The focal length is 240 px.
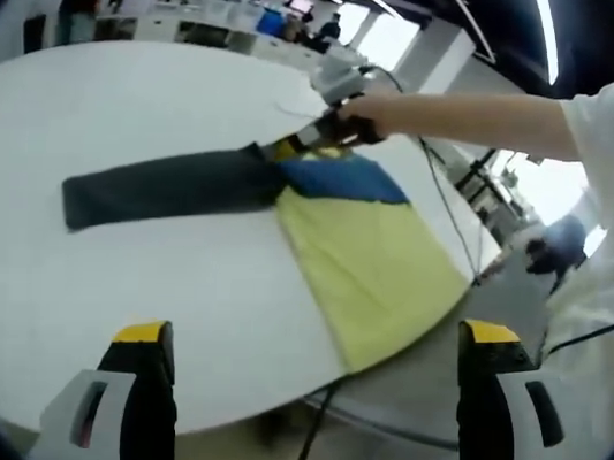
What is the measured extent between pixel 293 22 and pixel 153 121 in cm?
246.9

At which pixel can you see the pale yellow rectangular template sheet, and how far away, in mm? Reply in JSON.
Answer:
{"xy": [368, 257], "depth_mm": 361}

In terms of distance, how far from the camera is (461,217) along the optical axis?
698 mm

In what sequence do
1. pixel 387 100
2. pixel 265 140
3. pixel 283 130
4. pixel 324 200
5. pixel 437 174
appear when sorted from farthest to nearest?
pixel 437 174
pixel 283 130
pixel 265 140
pixel 324 200
pixel 387 100

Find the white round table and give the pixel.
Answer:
(74, 285)

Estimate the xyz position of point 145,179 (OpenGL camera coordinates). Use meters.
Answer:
(-0.211, 0.063, -0.264)

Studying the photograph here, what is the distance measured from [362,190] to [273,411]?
41.4cm

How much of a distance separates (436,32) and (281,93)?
4603 millimetres

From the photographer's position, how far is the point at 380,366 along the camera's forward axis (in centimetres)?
24.9

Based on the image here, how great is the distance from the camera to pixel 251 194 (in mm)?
333

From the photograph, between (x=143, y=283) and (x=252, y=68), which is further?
(x=252, y=68)

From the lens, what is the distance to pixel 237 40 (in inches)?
83.89

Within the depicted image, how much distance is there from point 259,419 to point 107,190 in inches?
11.87

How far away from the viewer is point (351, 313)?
0.281 meters

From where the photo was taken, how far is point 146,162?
11.06 inches

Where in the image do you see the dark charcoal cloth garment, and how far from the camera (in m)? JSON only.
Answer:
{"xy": [172, 182], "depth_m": 0.282}

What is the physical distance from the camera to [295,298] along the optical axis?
0.869ft

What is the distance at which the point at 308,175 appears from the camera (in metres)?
0.424

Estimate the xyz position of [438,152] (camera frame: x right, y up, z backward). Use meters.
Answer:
(2.873, 1.687, -4.609)

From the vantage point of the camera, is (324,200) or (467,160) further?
(467,160)
